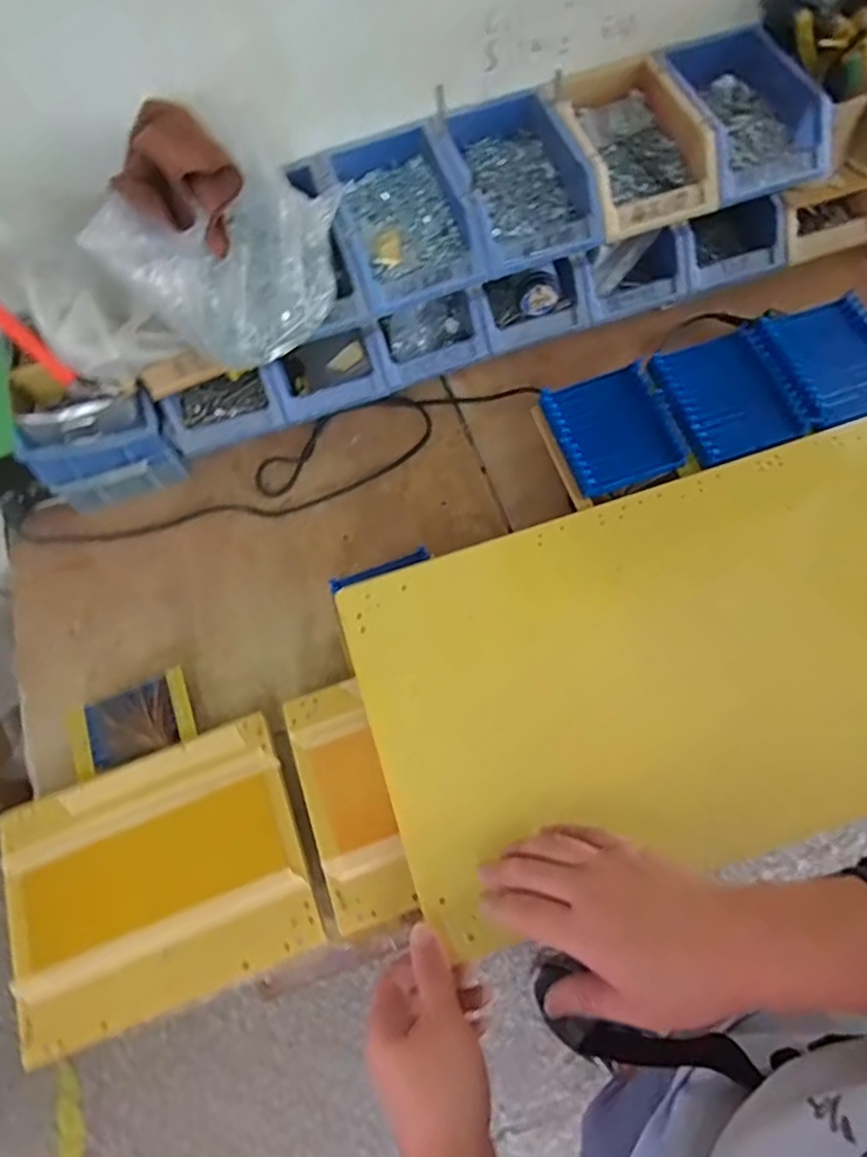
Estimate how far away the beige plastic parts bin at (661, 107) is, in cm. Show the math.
Endpoints: (612, 62), (675, 225)
Physical size ≈ 18.1 cm
Size in pixels = √((675 − 612)² + (225 − 62)²) = 175 px
Focal length ≈ 650 px
Depth = focal length × physical size ÷ size in pixels = 650 × 18.1 ÷ 175 = 67.2 cm
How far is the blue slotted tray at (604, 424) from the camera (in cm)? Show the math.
Endpoints: (590, 379), (642, 487)
Physical size ≈ 11.5 cm
Size in pixels = √((642 − 590)² + (487 − 379)²) = 120 px
Depth = focal length × physical size ÷ size in pixels = 650 × 11.5 ÷ 120 = 62.3 cm
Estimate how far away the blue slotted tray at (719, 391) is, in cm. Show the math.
Endpoints: (699, 344), (759, 452)
Physical size ≈ 11.9 cm
Size in pixels = √((759 − 699)² + (452 − 344)²) = 124 px
Depth = focal length × physical size ÷ size in pixels = 650 × 11.9 ÷ 124 = 62.4 cm
